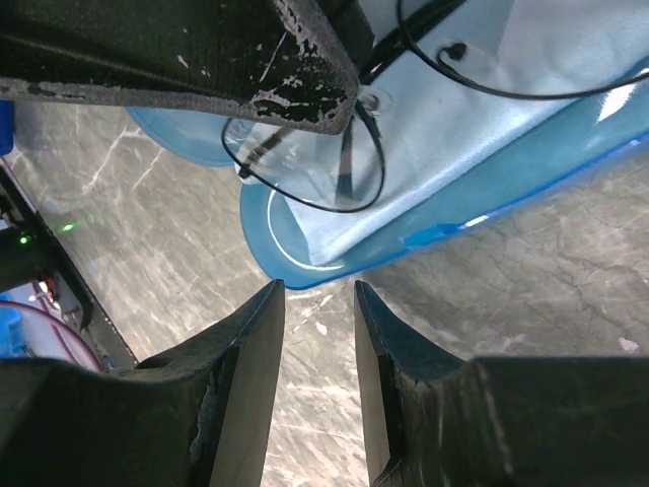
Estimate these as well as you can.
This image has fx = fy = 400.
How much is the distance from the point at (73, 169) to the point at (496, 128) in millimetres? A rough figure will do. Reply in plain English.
The point at (73, 169) and the point at (496, 128) sit about 329 mm from each other.
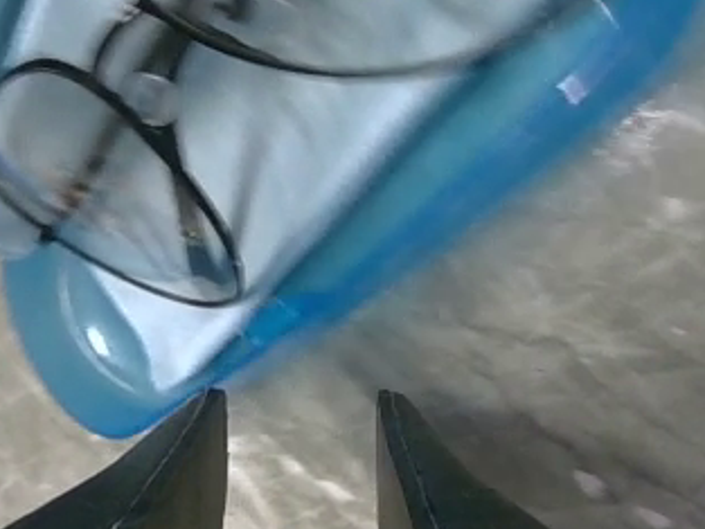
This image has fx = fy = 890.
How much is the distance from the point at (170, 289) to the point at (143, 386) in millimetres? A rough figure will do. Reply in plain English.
The point at (170, 289) and the point at (143, 386) sit about 36 mm from each other.
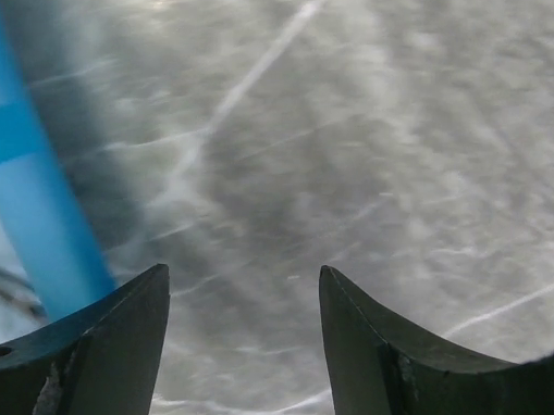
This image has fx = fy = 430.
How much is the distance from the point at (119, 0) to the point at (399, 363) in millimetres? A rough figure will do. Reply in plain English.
The point at (119, 0) and the point at (399, 363) sit about 122 mm from each other.
